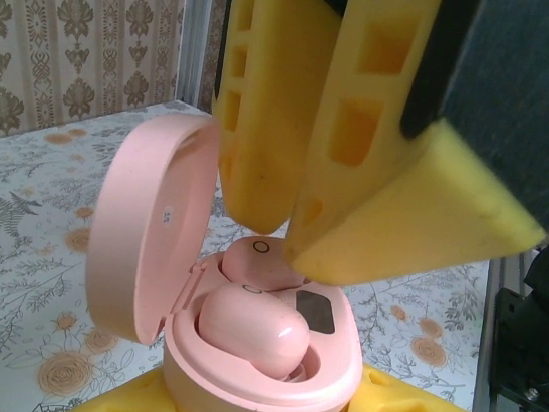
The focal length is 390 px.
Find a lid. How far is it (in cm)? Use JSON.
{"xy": [120, 283], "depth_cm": 5.6}
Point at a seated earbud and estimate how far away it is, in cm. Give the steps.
Position in the image: (245, 322)
Endpoints: (205, 300), (303, 354)
Apparent size = sqrt((303 - 205)^2 + (354 - 300)^2) = 112 px
True size ≈ 2.0 cm
Depth = focal length * true size / apparent size = 390 * 2.0 / 112 = 7.0 cm
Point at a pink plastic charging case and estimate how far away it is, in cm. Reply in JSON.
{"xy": [149, 168], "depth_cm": 5.5}
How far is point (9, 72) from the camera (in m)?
0.588
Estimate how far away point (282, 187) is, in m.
0.102
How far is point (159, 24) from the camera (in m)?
0.789
